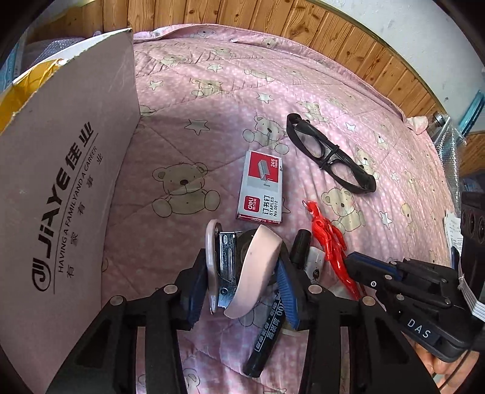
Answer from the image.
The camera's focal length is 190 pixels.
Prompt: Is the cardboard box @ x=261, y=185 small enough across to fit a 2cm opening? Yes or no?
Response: No

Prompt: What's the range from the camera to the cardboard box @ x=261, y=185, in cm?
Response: It's about 16.4cm away.

